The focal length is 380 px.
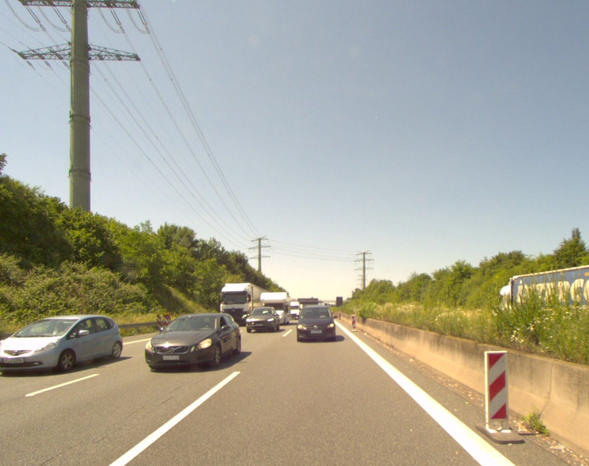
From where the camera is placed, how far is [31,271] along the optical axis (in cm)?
2766

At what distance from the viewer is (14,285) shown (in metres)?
24.6

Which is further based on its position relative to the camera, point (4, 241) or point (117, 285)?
point (117, 285)

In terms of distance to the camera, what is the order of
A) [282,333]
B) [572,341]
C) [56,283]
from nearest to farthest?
[572,341], [282,333], [56,283]

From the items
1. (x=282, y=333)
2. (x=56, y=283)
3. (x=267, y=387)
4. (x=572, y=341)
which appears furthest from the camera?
(x=56, y=283)

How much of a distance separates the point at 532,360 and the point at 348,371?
493cm

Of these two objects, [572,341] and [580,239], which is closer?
[572,341]

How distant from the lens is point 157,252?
1660 inches

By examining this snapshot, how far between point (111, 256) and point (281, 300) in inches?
737

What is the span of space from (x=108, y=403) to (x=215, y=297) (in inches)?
2141

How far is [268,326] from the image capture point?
77.9 ft

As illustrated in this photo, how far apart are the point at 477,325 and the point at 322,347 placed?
8105 millimetres

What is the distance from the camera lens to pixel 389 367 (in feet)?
31.0

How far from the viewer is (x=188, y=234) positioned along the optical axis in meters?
69.7

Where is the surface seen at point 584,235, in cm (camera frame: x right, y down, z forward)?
(3520, 32, 4488)

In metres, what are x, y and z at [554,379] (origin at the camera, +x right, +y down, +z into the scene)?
(2.97, 1.64, 3.90)

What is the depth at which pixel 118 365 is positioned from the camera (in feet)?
37.9

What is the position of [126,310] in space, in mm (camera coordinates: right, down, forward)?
(-13657, 6532, 31670)

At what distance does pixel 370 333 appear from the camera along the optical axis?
749 inches

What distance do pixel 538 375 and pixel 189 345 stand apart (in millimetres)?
7667

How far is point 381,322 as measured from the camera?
17.1 meters

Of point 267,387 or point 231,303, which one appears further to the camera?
point 231,303

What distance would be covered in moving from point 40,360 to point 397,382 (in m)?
8.71
